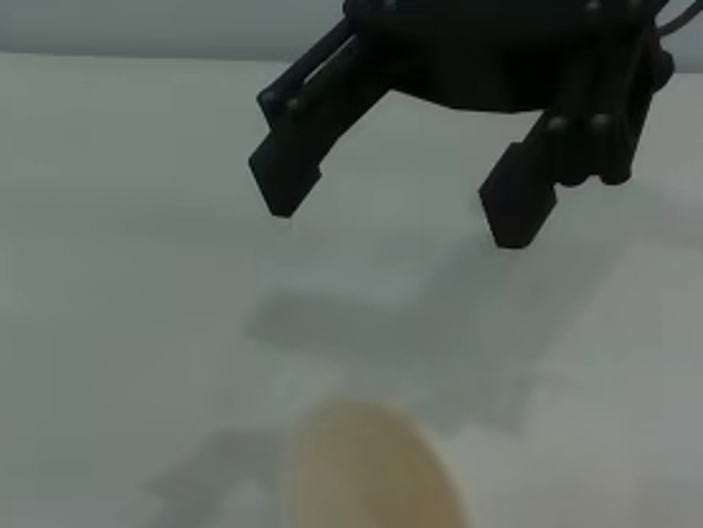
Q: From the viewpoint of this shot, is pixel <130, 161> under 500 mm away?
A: nope
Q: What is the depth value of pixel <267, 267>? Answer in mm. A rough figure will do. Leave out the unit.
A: 663
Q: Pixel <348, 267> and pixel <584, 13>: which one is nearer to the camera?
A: pixel <584, 13>
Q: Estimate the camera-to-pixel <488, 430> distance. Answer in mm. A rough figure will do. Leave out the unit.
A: 426
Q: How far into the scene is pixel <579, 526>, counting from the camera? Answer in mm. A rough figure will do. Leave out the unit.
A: 464
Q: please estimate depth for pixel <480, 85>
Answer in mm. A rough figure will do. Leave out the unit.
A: 435
